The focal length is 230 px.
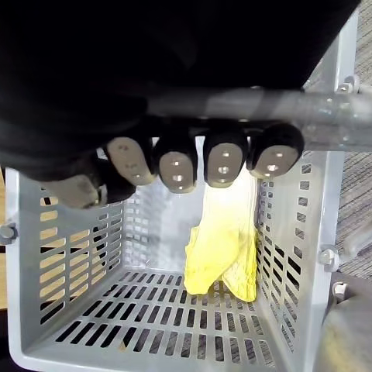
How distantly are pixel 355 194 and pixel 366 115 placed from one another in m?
0.597

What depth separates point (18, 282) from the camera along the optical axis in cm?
19.0

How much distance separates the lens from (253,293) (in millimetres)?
282

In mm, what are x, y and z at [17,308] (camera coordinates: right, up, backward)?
(-142, -104, -190)

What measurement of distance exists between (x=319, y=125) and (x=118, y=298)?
0.280m

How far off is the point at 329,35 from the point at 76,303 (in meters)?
0.299

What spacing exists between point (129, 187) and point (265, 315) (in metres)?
0.232

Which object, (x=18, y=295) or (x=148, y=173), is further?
(x=18, y=295)

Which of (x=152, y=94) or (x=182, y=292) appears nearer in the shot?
(x=152, y=94)

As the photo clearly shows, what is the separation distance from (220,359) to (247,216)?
0.157 m

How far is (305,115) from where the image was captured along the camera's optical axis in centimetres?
7.3

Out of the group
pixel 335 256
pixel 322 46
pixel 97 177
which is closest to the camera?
pixel 322 46

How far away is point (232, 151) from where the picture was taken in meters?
0.074

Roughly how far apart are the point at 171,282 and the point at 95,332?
110 mm

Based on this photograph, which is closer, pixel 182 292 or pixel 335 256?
pixel 335 256

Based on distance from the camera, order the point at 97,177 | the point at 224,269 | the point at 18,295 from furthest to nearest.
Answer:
the point at 224,269 → the point at 18,295 → the point at 97,177

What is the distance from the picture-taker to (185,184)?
0.088 meters

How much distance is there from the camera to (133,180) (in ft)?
0.287

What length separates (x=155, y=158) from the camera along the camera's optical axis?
0.079 meters

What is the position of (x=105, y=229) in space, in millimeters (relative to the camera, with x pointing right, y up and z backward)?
(-106, -58, -307)

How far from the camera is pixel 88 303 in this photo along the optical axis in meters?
0.262

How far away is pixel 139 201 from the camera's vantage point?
13.65 inches

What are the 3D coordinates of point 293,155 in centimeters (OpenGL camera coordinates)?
(3.4, 0.9, -7.5)
